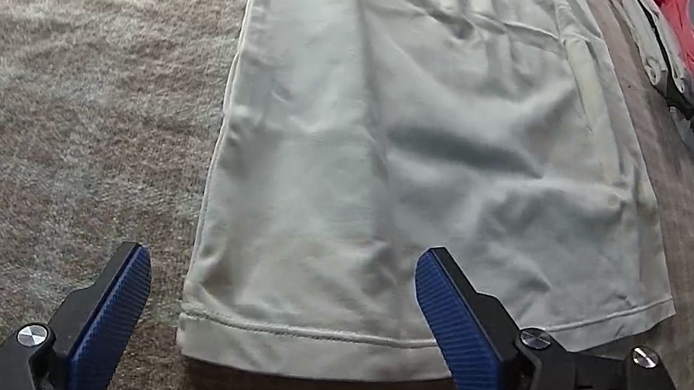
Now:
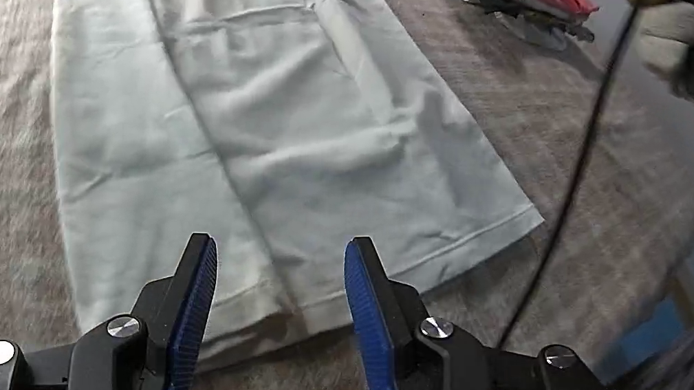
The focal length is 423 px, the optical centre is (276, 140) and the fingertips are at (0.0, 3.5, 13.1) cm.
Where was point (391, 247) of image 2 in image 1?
[596, 299]
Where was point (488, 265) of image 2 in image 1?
[641, 335]
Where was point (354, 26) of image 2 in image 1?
[598, 80]
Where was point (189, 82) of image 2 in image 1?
[483, 78]
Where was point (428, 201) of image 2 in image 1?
[625, 266]
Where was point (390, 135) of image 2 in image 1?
[615, 197]
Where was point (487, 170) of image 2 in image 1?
[654, 254]
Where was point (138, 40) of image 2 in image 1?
[435, 10]
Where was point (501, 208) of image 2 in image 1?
[656, 291]
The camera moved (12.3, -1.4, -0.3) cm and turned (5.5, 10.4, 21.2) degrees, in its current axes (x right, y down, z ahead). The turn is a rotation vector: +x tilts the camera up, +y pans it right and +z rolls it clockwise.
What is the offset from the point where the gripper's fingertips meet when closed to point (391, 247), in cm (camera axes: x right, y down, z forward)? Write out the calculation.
Same point in image 1: (596, 299)
Lens distortion: too large to triangulate
Estimated depth ≈ 22.3 cm
Right of the camera ≈ 6.4 cm
Down from the camera ≈ 5.9 cm
Offset = (right, down, depth) - fingertips = (6.4, 5.9, 22.3) - (0.0, 3.5, 13.1) = (6.4, 2.4, 9.2) cm
Would the fingertips close on that exact spot? no
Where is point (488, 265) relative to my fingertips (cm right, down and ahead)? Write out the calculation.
Same point in image 1: (641, 335)
Lens distortion: too large to triangulate
Estimated depth ≈ 23.1 cm
Right of the camera ≈ 13.1 cm
Down from the camera ≈ 7.8 cm
Offset = (right, down, depth) - fingertips = (13.1, 7.8, 23.1) - (0.0, 3.5, 13.1) = (13.1, 4.3, 10.0) cm
Would the fingertips close on that exact spot? no
